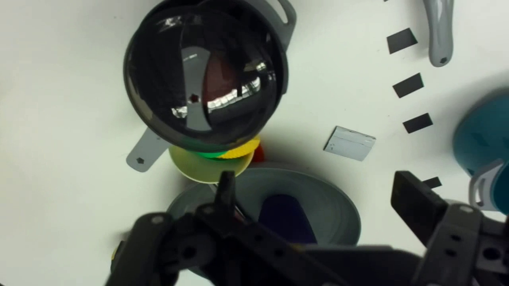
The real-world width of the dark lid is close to 0.11 m.
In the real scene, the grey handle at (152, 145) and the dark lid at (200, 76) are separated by 0.10 m, point to point.
